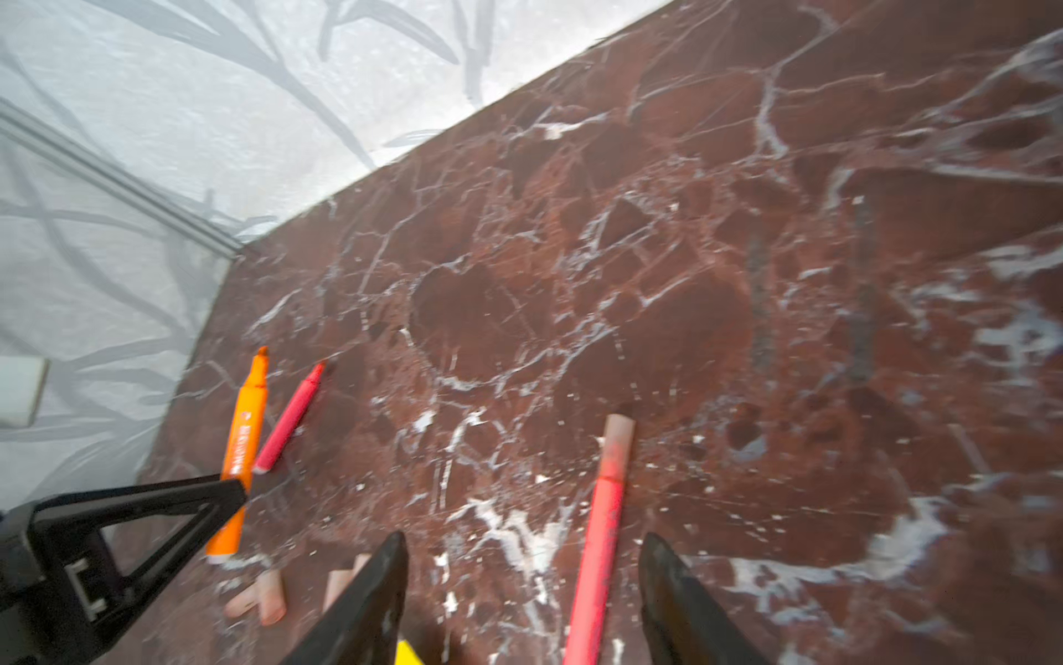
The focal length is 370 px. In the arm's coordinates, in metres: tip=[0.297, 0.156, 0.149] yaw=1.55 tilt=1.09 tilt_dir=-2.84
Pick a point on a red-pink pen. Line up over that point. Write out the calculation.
Red-pink pen: at (601, 535)
Where the gripper would land: (651, 558)
Gap right in the image ≈ -0.021 m
Gap up in the image ≈ 0.011 m
Image right, in the arm's axes = (cos(yaw), sin(yaw)) = (cos(1.55), sin(1.55)) = (0.021, 1.000)
Image up, in the arm's axes = (-sin(yaw), cos(yaw)) = (-1.000, 0.021)
Move = gap right × image right + gap up × image up = -0.021 × (0.021, 1.000) + 0.011 × (-1.000, 0.021) = (-0.011, -0.021) m
Goal = tip + move = (0.297, 0.156) + (-0.011, -0.021) = (0.286, 0.135) m
Length of the move = √((-0.011)² + (-0.021)²) = 0.024 m
Already lined up (within 0.02 m)? 0.024 ≥ 0.02, so no
